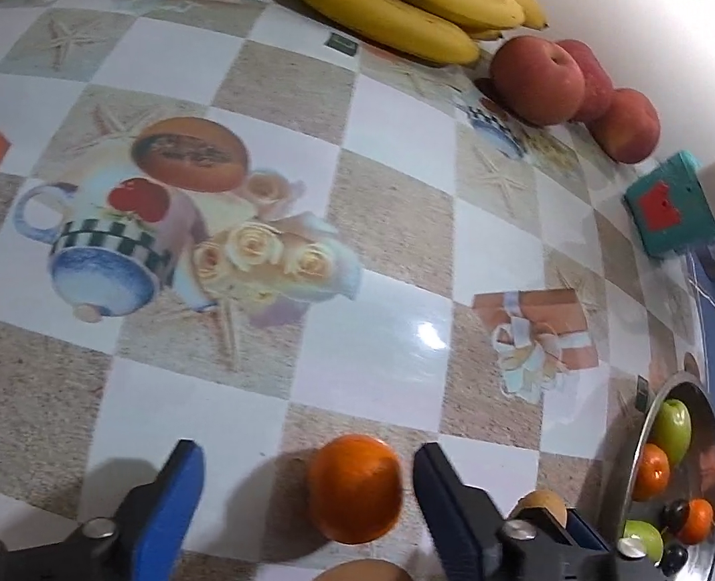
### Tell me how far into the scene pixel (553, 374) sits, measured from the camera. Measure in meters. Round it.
about 0.21 meters

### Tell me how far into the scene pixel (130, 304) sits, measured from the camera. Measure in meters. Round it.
about 0.13 meters

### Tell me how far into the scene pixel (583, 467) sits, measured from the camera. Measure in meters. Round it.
about 0.20 meters

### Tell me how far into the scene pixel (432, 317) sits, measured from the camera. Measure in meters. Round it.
about 0.18 meters

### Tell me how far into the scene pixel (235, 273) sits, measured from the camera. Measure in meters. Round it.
about 0.15 meters

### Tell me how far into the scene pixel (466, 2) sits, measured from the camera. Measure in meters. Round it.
about 0.22 meters

